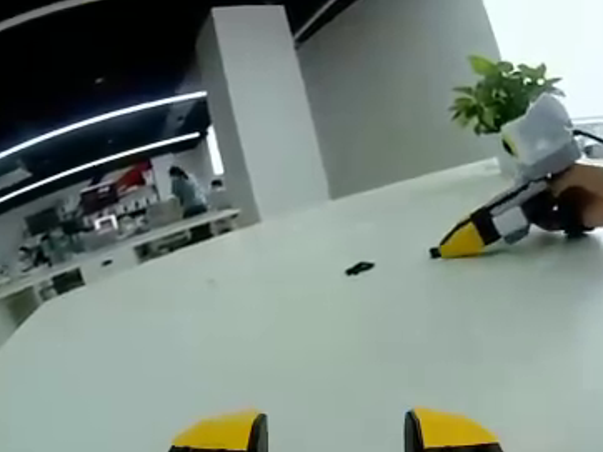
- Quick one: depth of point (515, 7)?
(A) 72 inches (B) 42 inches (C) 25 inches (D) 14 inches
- A
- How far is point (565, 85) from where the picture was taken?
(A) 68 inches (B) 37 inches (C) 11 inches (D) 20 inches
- A
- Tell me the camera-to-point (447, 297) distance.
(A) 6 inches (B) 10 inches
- B
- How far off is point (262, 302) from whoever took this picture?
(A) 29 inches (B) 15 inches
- B
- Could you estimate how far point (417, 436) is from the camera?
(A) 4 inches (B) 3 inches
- B
